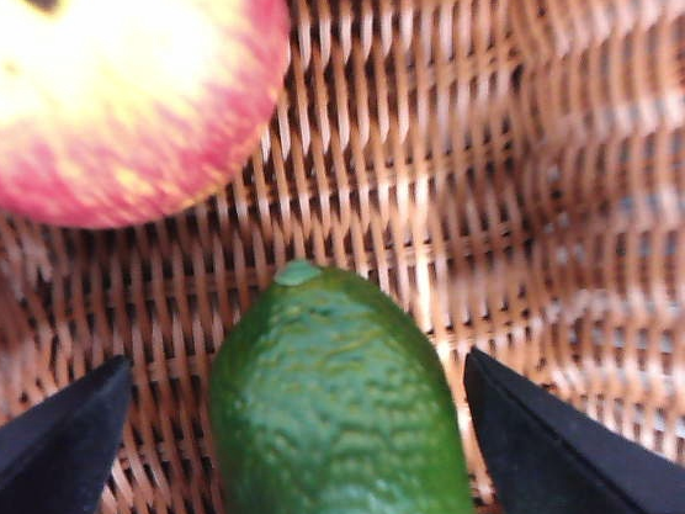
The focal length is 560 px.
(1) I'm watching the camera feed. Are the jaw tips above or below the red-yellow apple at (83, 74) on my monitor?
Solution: below
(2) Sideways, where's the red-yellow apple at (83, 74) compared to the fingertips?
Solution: 3.2 centimetres to the left
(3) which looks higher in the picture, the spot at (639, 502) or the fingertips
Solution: the fingertips
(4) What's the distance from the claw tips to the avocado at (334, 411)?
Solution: 2.5 centimetres
